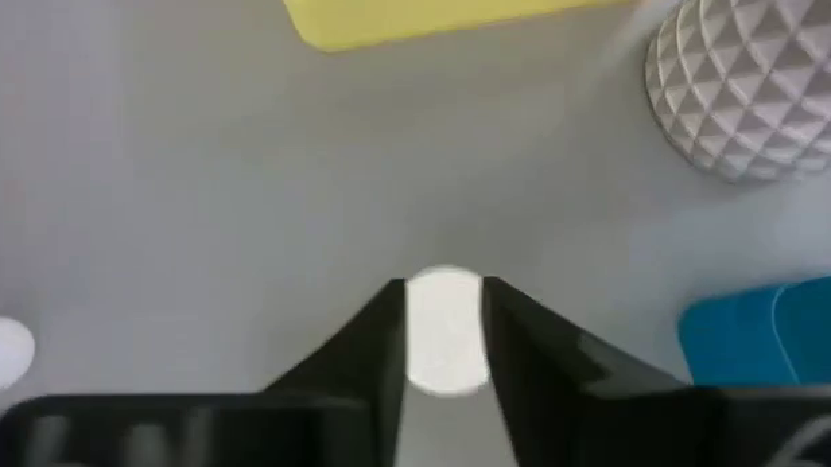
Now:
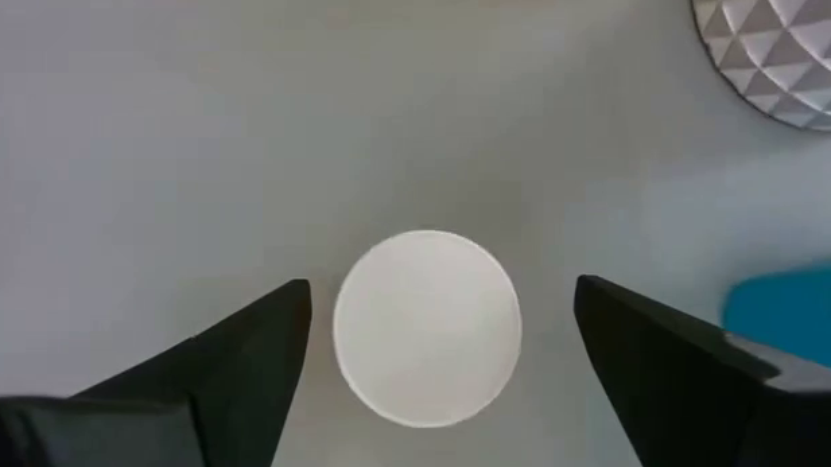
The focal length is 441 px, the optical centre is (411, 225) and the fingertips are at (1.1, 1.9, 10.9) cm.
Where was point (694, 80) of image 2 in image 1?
[650, 146]
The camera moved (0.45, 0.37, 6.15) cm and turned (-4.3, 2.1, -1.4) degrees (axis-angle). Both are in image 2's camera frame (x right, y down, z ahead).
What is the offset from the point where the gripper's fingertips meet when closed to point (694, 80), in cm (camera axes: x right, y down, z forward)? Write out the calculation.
Match in image 1: (650, 146)
Lens distortion: small
Without the rotation = (650, 146) rotated by (4.3, -2.1, 1.4) degrees = (635, 119)
Disparity in x = 635 - 694 = -59 px
Pixels from centre = 635 - 411 = 224 px
Depth = (focal length × move right - pixels from centre × move ahead) / disparity = (441 × 0.45 - 224 × 6.15) / (-59) = (198.45 - 1377.6) / (-59) = -1179.15 / (-59) = 20.0 cm
Right of the camera ≈ 13.0 cm
Down from the camera ≈ -6.7 cm
From the fingertips = (right, down, depth) - fingertips = (13.0, -6.7, 20.0) - (1.1, 1.9, 10.9) = (11.9, -8.6, 9.1) cm
Between the fingers? no
